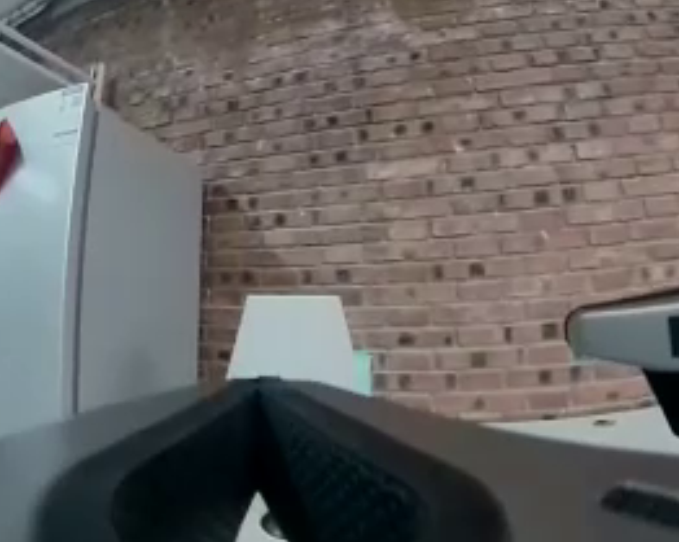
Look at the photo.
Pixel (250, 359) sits 53.6 centimeters from the camera.
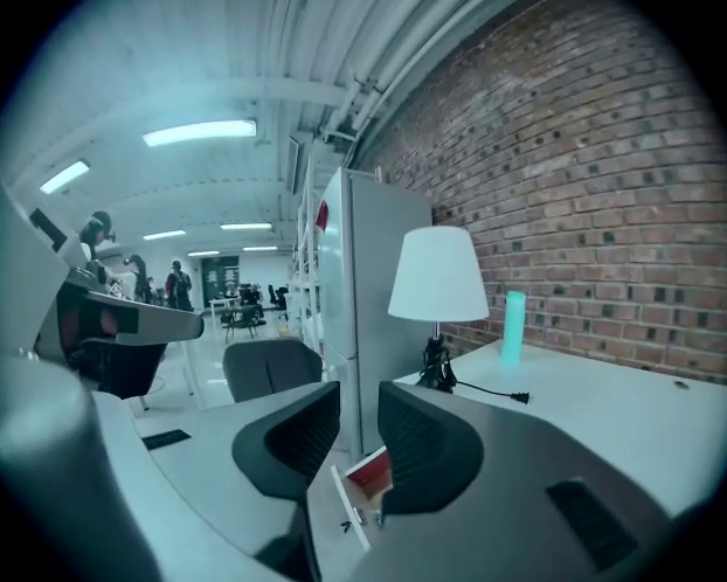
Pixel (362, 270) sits 75.3 centimeters from the camera.
